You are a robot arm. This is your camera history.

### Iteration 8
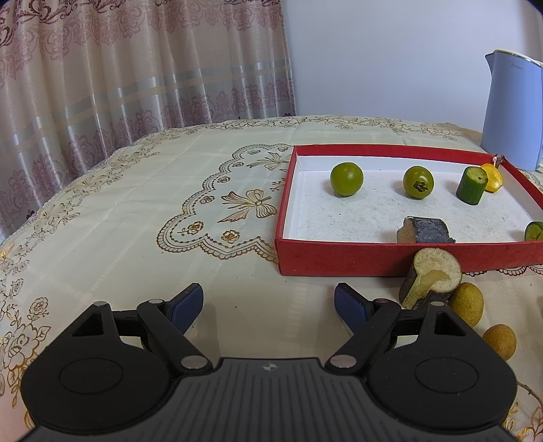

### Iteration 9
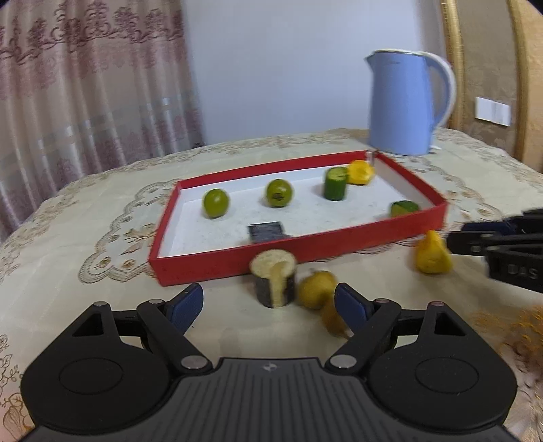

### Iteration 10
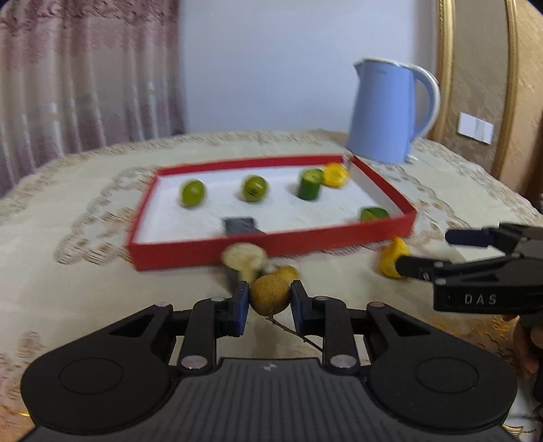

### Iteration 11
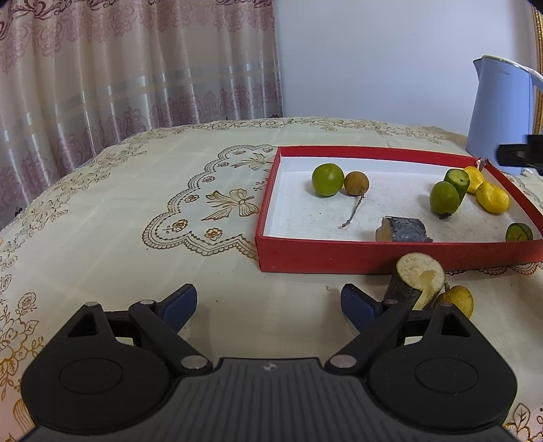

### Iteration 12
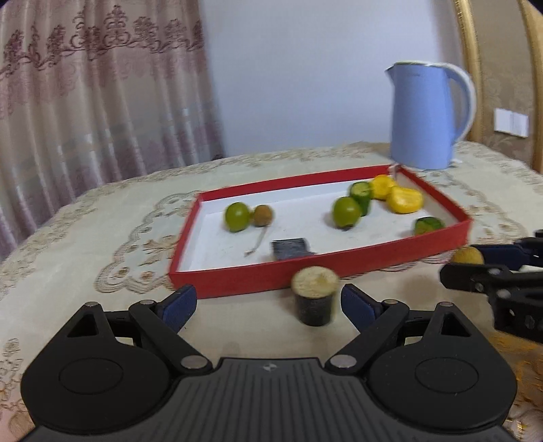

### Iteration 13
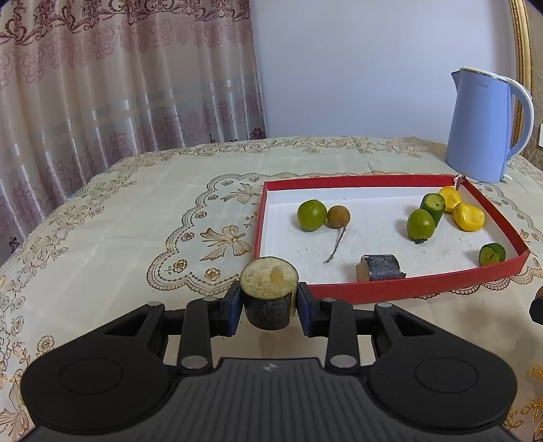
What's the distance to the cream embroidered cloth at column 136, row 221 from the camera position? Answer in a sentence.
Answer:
It's roughly 35.9 centimeters from the lens.
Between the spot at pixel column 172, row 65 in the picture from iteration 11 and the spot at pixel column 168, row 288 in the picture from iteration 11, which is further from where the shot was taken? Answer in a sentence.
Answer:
The spot at pixel column 172, row 65 in the picture from iteration 11 is the farther one.
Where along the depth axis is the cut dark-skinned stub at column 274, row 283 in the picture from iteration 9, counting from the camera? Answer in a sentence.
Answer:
It's about 17.9 centimeters away.
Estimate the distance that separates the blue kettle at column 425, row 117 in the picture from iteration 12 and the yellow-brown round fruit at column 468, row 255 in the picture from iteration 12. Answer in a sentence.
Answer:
That's roughly 40.4 centimeters.
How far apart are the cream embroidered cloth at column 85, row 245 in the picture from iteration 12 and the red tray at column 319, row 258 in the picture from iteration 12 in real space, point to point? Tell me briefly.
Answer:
Around 37.9 centimeters.
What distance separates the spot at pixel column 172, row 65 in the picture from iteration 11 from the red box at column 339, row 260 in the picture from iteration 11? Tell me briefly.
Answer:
Somewhere around 98.8 centimeters.
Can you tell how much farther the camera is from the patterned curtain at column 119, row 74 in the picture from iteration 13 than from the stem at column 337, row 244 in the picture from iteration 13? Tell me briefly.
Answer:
Looks like 37.8 centimeters.
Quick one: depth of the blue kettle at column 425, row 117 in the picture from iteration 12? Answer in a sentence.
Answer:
It's 40.6 centimeters away.
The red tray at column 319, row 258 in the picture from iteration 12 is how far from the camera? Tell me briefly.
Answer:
Close to 20.1 centimeters.
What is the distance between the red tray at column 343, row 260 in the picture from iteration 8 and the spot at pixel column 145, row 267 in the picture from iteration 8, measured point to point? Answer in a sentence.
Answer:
They're about 16.5 centimeters apart.
